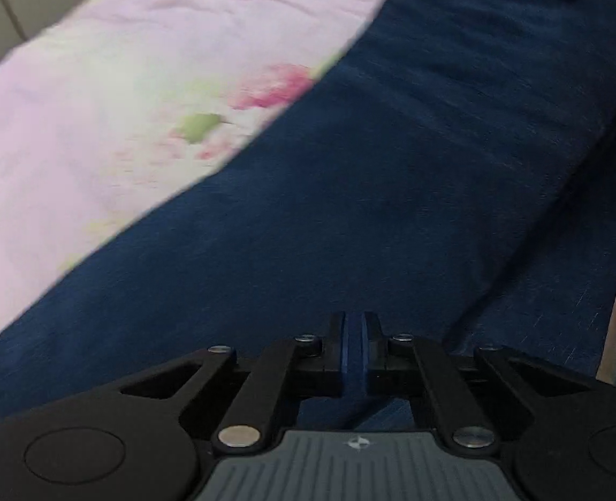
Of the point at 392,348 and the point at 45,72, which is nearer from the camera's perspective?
the point at 392,348

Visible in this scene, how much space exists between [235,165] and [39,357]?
218mm

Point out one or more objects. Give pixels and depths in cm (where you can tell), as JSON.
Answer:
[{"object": "pink floral bedspread", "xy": [105, 92], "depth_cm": 42.1}, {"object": "pants", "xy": [410, 146]}]

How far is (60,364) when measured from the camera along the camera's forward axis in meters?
0.233

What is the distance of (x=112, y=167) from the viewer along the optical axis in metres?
0.346

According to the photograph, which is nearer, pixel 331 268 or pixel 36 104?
pixel 331 268

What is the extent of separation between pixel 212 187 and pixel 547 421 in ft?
0.890

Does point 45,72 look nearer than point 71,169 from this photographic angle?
No

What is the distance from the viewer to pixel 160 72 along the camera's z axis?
414mm

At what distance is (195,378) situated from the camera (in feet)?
0.271

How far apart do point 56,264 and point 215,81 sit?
245mm

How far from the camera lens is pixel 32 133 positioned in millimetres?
421

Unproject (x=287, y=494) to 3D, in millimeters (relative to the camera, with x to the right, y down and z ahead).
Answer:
(-4, 36, 49)

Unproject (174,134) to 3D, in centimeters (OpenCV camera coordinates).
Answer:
(-13.2, -10.8, 34.9)

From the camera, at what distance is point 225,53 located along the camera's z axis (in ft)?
1.337

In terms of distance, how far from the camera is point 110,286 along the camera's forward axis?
10.19 inches

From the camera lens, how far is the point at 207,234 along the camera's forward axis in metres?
0.266

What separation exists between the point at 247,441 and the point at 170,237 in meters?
0.231
